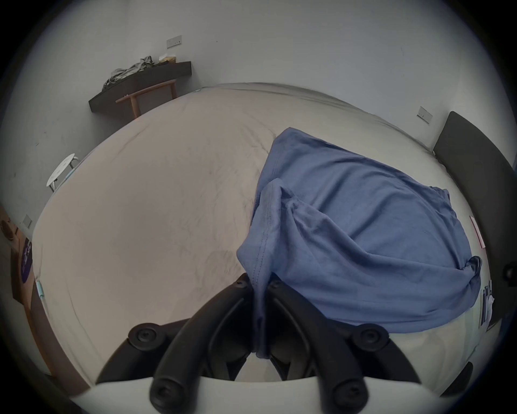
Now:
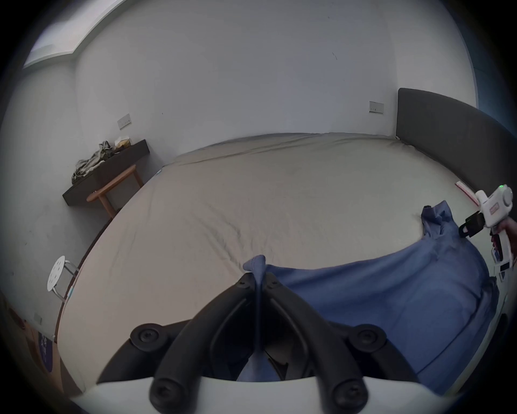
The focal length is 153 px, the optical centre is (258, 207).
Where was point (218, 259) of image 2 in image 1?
[249, 145]
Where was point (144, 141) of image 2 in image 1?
[189, 63]
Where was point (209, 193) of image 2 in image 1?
[250, 108]
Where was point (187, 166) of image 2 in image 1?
[228, 90]
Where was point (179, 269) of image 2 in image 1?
[203, 146]
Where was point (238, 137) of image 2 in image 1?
[286, 84]
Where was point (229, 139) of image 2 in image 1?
[276, 83]
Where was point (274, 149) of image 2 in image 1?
[319, 102]
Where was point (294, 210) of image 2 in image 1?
[331, 140]
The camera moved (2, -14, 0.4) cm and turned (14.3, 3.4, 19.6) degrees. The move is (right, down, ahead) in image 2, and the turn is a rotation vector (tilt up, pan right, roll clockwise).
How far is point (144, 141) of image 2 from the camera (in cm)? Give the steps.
In image 1: (189, 63)
Lens distortion: too large to triangulate
Depth by eye: about 100.4 cm
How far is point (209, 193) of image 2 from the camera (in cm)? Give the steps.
In image 1: (250, 108)
Lens distortion: too large to triangulate
Depth by eye: about 52.2 cm
